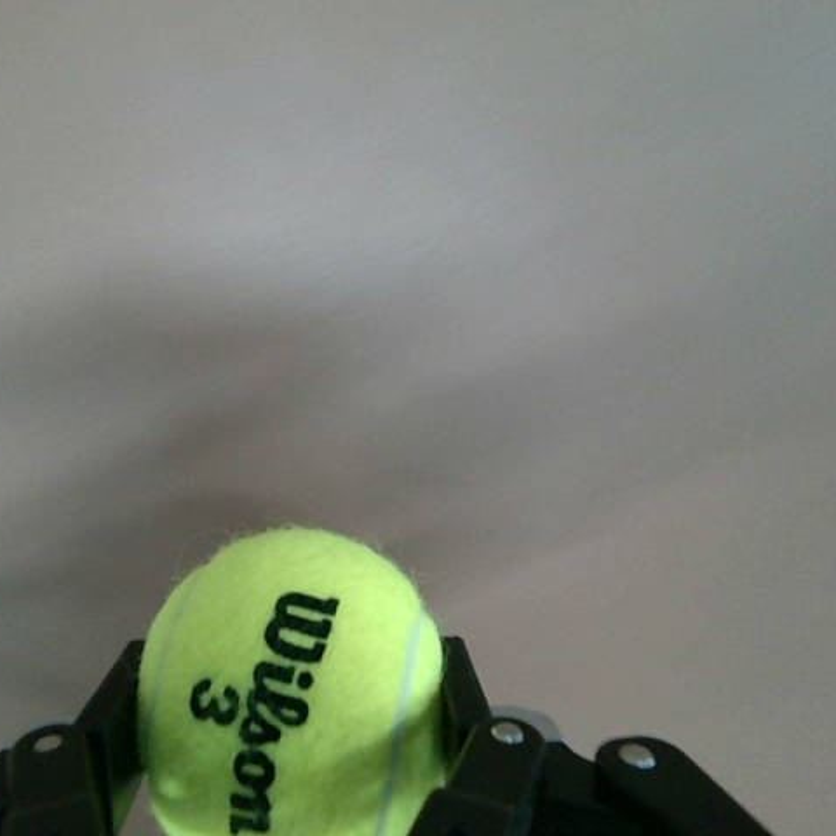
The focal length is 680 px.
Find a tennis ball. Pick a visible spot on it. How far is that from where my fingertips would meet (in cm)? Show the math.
Where the fingertips would meet: pixel (295, 666), depth ~ 16.4 cm
Tennis ball: pixel (291, 666), depth ~ 11.7 cm
Ahead = object depth - fingertip depth = 11.7 - 16.4 = -4.7 cm
Right of the fingertips ~ 0.2 cm
Down from the fingertips ~ -1.7 cm
Total distance = sqrt(ahead**2 + right**2 + down**2) = sqrt((-4.7)**2 + 0.2**2 + (-1.7)**2) = 5.0 cm
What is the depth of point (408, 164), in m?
0.22
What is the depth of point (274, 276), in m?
0.22
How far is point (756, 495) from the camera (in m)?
0.25
